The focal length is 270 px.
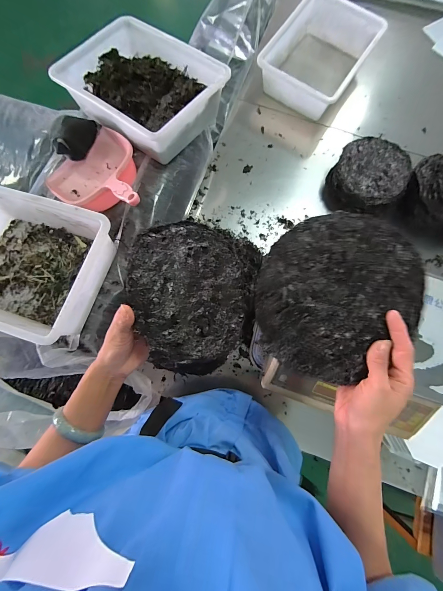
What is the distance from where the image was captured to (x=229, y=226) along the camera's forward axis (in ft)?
2.71

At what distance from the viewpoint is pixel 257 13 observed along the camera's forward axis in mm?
913

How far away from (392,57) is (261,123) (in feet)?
1.81

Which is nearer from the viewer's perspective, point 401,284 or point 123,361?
point 401,284

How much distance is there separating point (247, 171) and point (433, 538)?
1323mm

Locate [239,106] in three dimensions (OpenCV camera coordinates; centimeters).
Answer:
(6.2, -65.0, 91.3)

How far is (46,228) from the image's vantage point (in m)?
0.67

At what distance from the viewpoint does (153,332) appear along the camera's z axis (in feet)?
1.14

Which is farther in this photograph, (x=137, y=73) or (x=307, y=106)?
(x=307, y=106)

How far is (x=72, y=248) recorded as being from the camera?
2.118 ft

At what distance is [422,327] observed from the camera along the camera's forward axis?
19.79 inches

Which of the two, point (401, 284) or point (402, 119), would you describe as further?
point (402, 119)

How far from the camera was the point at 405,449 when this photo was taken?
0.64 metres

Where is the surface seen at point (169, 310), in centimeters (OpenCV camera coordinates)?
(-7.1, 2.1, 36.1)

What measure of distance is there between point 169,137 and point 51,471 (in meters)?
0.65

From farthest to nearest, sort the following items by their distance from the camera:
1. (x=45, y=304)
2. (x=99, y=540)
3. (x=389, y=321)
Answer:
(x=45, y=304) → (x=389, y=321) → (x=99, y=540)

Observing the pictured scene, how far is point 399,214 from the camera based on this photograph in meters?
0.81

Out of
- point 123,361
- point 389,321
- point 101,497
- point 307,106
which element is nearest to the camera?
point 101,497

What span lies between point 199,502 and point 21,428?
0.53 meters

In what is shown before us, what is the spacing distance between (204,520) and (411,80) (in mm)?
1372

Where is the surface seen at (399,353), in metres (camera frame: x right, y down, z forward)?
(0.206, 0.067, 0.307)

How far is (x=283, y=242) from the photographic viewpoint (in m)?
0.34

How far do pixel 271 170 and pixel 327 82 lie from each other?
0.40 metres
